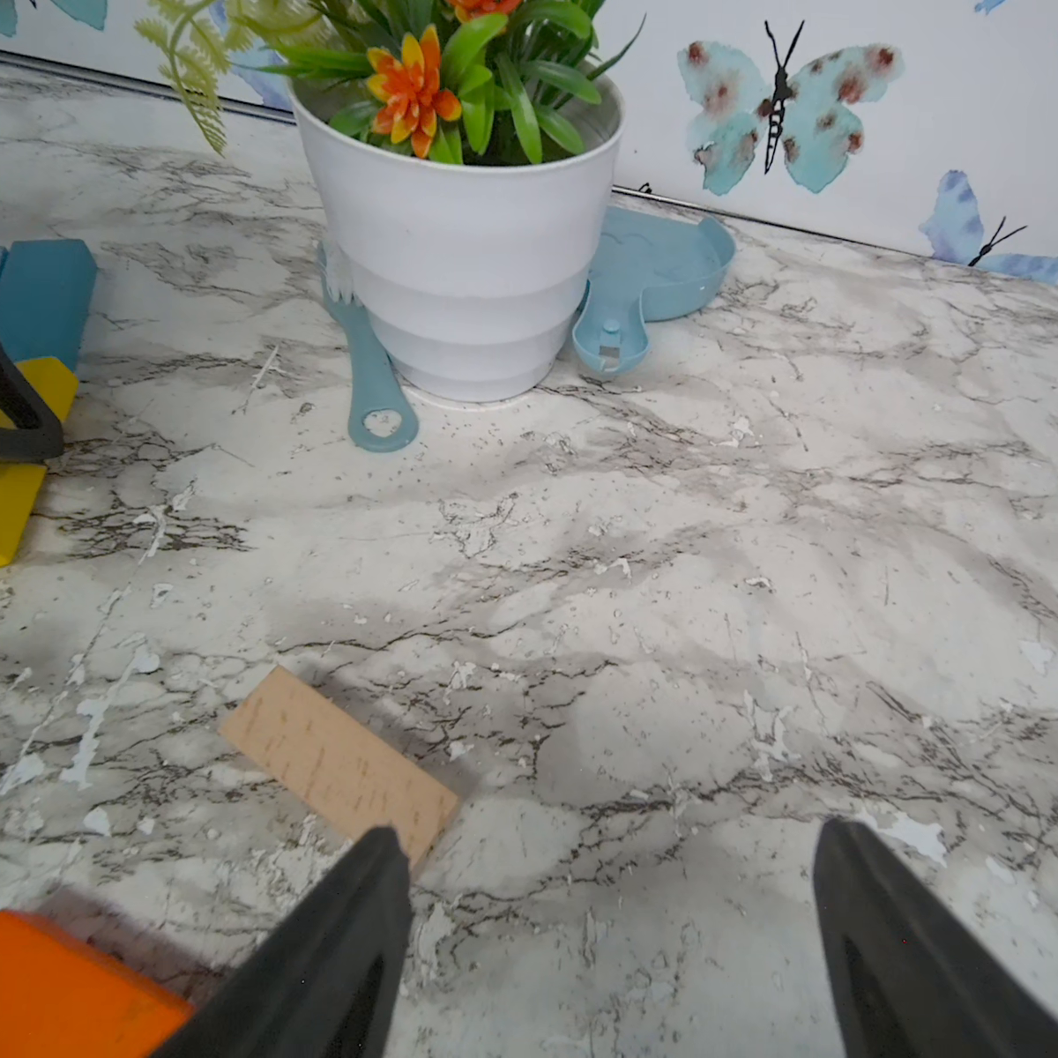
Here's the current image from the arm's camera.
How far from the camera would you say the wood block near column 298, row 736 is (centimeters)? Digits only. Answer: 18.5
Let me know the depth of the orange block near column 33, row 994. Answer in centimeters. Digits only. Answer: 14.4
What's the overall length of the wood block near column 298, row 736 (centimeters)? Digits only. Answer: 7.4
